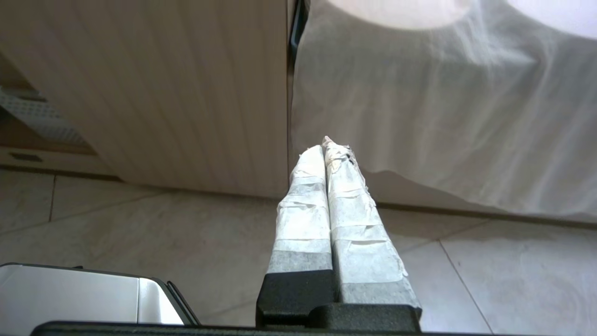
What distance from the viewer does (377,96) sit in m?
0.43

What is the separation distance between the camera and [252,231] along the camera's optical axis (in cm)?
71.8

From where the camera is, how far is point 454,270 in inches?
26.59

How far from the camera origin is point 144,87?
1.452ft

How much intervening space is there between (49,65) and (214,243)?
0.46 m

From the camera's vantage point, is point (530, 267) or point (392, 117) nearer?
point (392, 117)

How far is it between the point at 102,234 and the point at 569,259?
43.88 inches

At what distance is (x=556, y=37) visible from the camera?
0.36 m

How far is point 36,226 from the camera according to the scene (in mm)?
715

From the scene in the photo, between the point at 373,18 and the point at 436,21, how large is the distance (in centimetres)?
8.3

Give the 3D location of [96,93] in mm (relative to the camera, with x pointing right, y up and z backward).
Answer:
(-318, 121, -466)

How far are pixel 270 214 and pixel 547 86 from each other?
1.907ft

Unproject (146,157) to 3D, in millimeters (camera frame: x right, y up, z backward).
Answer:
(-318, 26, -622)

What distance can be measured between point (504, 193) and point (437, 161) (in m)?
0.18

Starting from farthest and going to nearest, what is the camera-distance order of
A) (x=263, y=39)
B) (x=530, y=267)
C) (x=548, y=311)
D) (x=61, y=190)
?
1. (x=61, y=190)
2. (x=530, y=267)
3. (x=548, y=311)
4. (x=263, y=39)

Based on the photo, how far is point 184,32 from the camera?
1.160 ft

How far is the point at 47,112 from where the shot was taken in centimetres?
63.7

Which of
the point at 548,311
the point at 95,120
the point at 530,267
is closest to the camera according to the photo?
the point at 95,120

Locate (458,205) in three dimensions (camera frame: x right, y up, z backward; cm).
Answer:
(37.3, -8.2, -69.0)

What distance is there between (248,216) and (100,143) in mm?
353

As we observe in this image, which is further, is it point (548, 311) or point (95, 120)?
point (548, 311)

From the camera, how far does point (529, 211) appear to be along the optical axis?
2.021 ft
